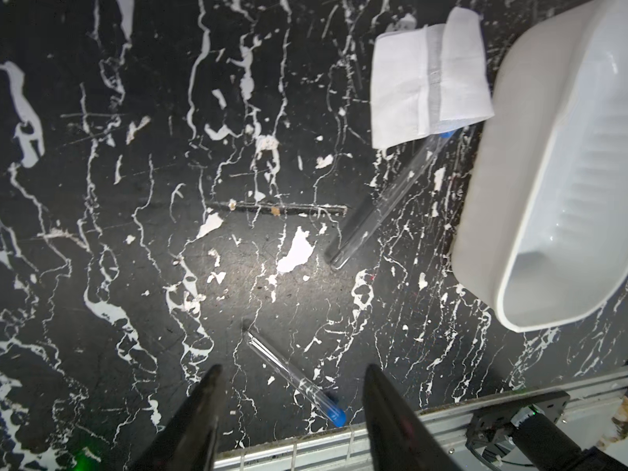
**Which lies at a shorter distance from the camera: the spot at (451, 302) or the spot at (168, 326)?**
The spot at (168, 326)

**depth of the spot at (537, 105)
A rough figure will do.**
20 cm

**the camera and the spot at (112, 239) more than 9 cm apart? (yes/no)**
Yes

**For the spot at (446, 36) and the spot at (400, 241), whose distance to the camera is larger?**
The spot at (400, 241)

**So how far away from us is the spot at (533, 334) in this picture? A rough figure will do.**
39 cm

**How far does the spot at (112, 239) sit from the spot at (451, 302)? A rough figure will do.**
33 cm

